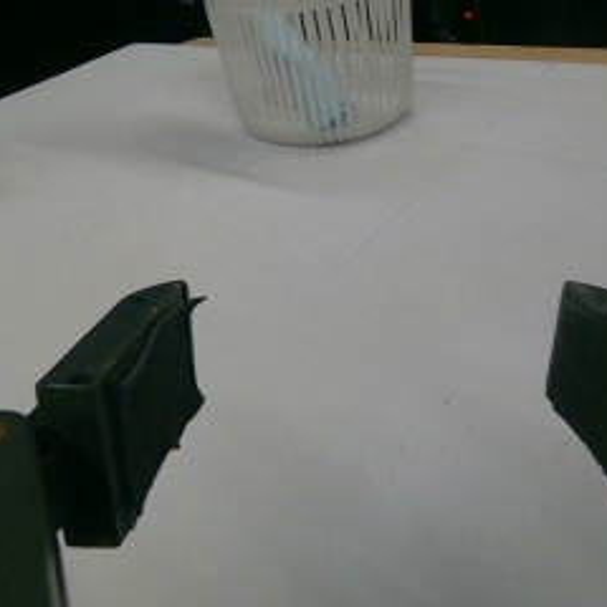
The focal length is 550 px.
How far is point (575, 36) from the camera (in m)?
1.452
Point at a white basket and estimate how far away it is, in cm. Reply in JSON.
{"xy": [314, 54], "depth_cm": 30.6}
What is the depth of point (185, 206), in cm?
31.2
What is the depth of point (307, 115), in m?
0.329
